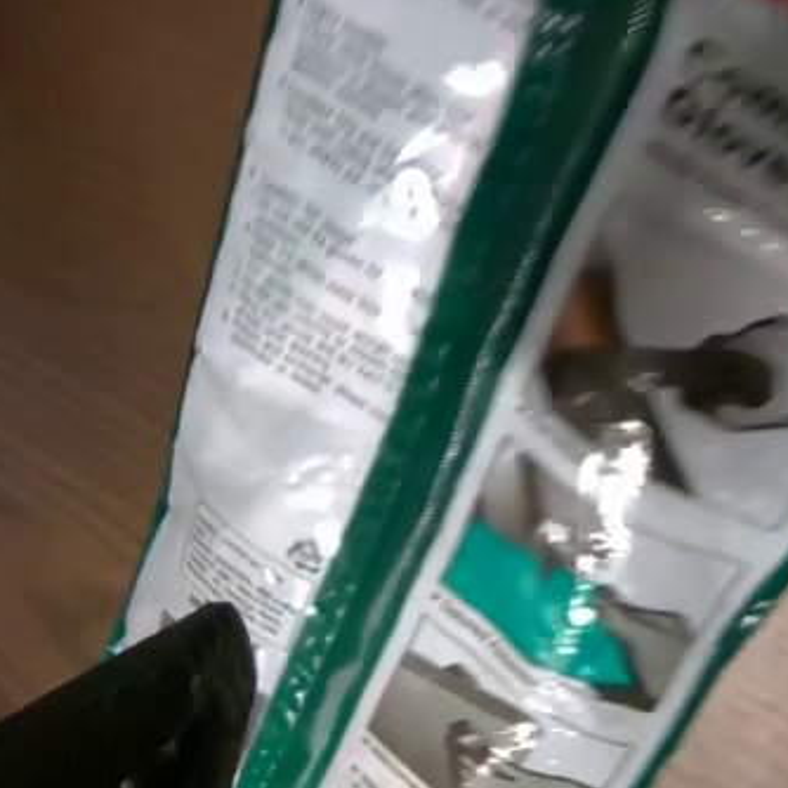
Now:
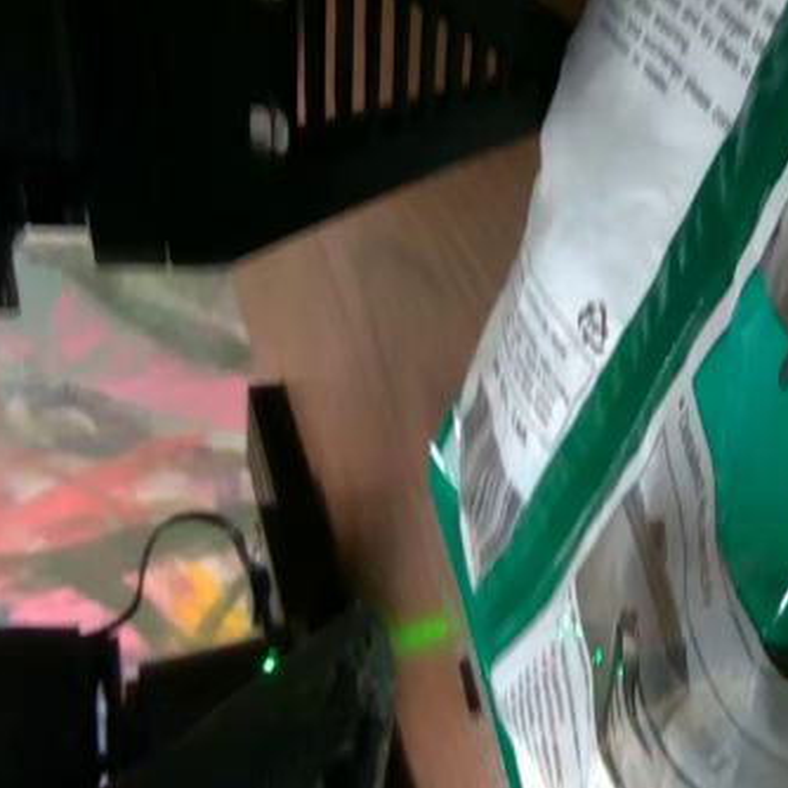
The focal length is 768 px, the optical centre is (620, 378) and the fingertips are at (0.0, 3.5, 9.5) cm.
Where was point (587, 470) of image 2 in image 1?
[336, 653]
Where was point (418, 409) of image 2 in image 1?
[39, 640]
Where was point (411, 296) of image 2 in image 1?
out of view
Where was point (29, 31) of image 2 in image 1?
out of view
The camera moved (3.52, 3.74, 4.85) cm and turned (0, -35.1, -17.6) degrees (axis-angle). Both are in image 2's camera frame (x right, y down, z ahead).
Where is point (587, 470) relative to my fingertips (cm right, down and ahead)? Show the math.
In image 1: (336, 653)
Lens distortion: small
Without the rotation = (336, 653) rotated by (0, 35.1, 17.6) degrees = (749, 615)
Disparity in x = 749 - 587 = 162 px
Pixels from centre = 749 - 620 = 129 px
Depth = (focal length · move right - pixels from centre · move ahead) / disparity = (768 · 3.52 - 129 · 4.85) / 162 = (2703.36 - 625.65) / 162 = 2077.71 / 162 = 12.8 cm
Right of the camera = (x - centre x) · depth / focal length = (587 - 620) · 12.8 / 768 = -0.6 cm
Down from the camera = (y - centre y) · depth / focal length = (470 - 378) · 12.8 / 768 = 1.5 cm
Offset = (right, down, depth) - fingertips = (-0.6, 1.5, 12.8) - (0.0, 3.5, 9.5) = (-0.6, -2.0, 3.3) cm
Between the fingers? no
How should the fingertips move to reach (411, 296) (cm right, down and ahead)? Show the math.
In image 1: out of view, so can't triangulate
Estimated depth ≈ 25.4 cm
Right of the camera = (x - centre x) · depth / focal length = (411 - 620) · 25.4 / 768 = -6.9 cm
Down from the camera = (y - centre y) · depth / focal length = (296 - 378) · 25.4 / 768 = -2.7 cm
Offset = (right, down, depth) - fingertips = (-6.9, -2.7, 25.4) - (0.0, 3.5, 9.5) = (-6.9, -6.2, 15.9) cm
Between the fingers? no
